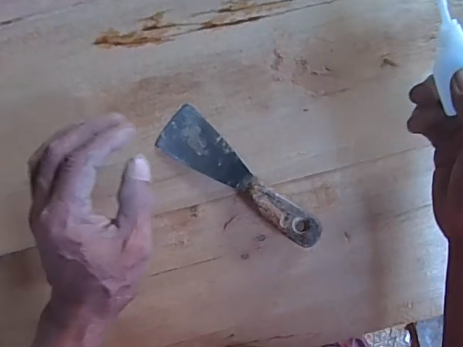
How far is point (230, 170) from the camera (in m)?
0.38
